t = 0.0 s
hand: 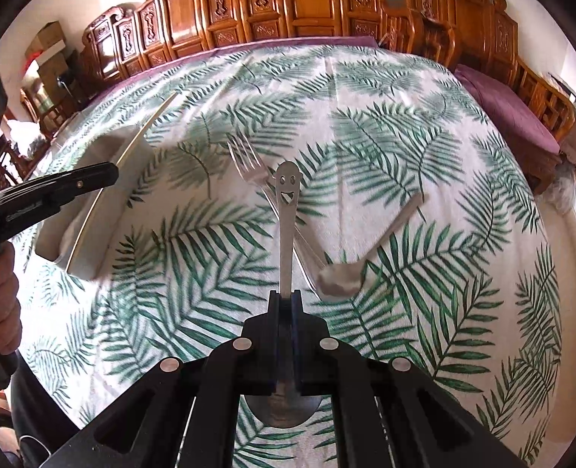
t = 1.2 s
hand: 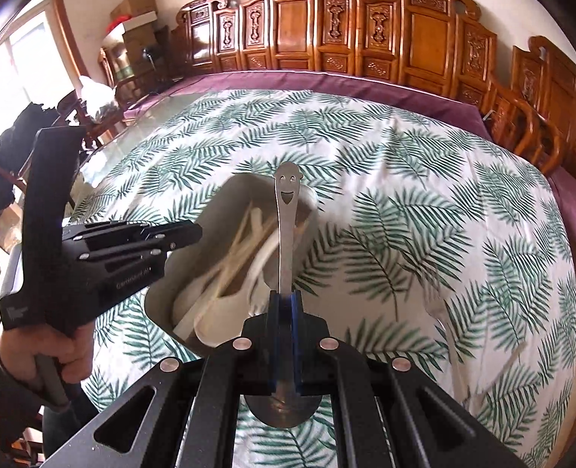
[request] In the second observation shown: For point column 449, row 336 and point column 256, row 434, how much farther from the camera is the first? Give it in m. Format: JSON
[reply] {"result_m": 0.030}
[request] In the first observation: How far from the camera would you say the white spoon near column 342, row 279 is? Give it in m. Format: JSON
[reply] {"result_m": 0.167}
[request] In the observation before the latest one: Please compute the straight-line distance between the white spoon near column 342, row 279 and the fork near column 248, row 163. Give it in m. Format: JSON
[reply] {"result_m": 0.151}
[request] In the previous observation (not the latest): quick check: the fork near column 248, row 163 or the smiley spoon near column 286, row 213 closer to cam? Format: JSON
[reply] {"result": "smiley spoon"}
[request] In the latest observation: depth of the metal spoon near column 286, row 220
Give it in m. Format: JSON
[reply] {"result_m": 0.145}
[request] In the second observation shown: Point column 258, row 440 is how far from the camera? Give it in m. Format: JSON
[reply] {"result_m": 0.156}
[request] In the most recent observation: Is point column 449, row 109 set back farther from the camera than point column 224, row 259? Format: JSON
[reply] {"result": true}
